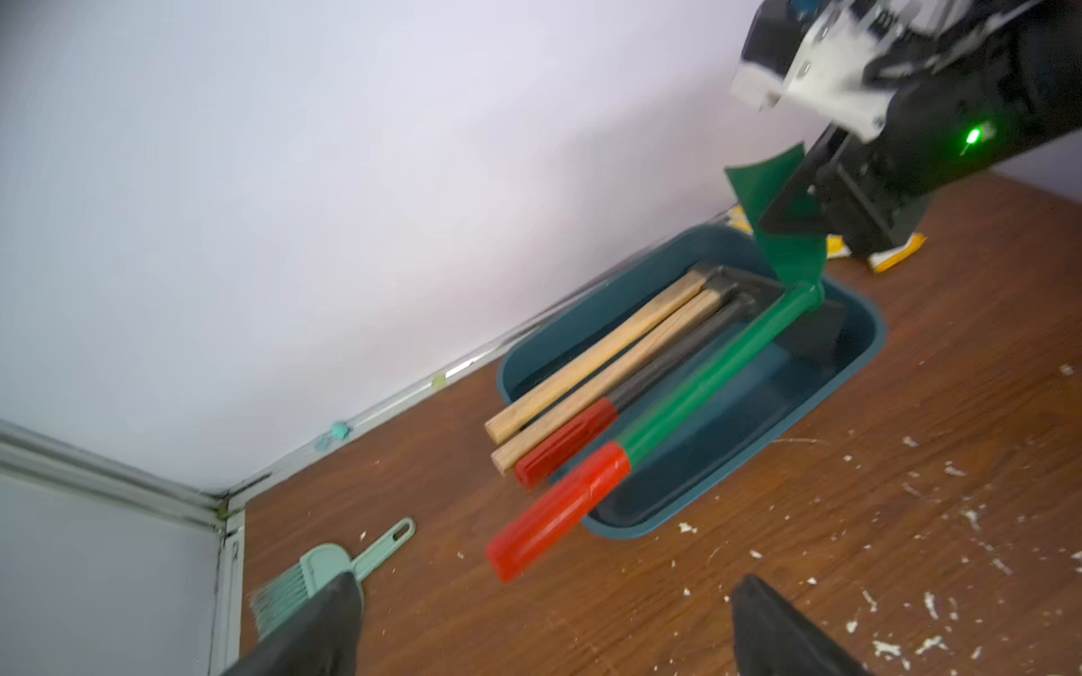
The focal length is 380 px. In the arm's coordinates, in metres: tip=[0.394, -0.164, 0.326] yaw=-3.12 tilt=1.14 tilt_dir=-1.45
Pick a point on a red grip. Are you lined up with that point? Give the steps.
Red grip: pixel (568, 501)
Where the gripper would land if lowered vertically: (621, 656)
Error right in the picture ≈ -0.013 m
Error up in the picture ≈ 0.066 m
Picture right, in the arm's axes = (cos(yaw), sin(yaw)) = (cos(-3.12), sin(-3.12)) = (-1.000, -0.022)
Picture up, in the arm's axes = (-sin(yaw), cos(yaw)) = (0.022, -1.000)
Move = error right · picture right + error up · picture up = -0.013 · (-1.000, -0.022) + 0.066 · (0.022, -1.000) = (0.014, -0.066) m
Goal = tip + move = (0.394, -0.164) + (0.014, -0.066) = (0.408, -0.230) m
Distance to move = √(0.014² + (-0.066)²) = 0.067 m
Lined up (within 0.02 m)? 0.067 ≥ 0.02, so no
